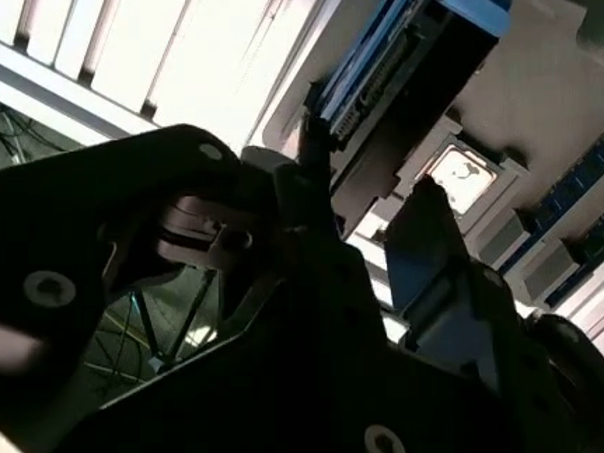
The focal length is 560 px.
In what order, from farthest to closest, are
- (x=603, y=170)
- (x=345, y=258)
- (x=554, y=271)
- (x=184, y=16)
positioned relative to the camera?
(x=554, y=271) > (x=184, y=16) > (x=603, y=170) > (x=345, y=258)

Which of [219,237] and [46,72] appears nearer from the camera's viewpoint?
[219,237]

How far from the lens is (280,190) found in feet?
0.380

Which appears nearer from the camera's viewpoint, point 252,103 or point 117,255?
point 117,255

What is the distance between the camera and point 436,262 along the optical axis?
129mm

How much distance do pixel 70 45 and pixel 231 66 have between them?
3.66 inches

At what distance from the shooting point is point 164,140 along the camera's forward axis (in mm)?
108

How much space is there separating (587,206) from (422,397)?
27.8cm

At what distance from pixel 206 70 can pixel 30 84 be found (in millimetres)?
110

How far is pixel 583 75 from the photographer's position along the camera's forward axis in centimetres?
27.9

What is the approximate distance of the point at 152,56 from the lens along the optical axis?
311 mm

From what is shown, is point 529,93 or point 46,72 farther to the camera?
point 46,72

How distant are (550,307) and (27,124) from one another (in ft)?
4.089

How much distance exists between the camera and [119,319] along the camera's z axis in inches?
59.44

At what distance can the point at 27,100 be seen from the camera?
13.03 inches

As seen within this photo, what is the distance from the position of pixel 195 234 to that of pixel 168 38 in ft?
0.739

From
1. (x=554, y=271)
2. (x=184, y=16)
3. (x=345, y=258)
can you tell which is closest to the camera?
(x=345, y=258)

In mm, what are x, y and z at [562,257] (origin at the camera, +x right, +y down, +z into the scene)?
(152, 18, 317)

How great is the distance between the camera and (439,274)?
126 mm

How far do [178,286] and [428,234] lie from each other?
1.362 metres

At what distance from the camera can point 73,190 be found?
0.087 meters

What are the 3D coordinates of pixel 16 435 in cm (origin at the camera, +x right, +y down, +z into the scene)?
(-3.2, 2.4, 6.4)

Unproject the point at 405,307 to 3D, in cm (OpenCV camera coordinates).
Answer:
(2.5, 2.0, 13.4)
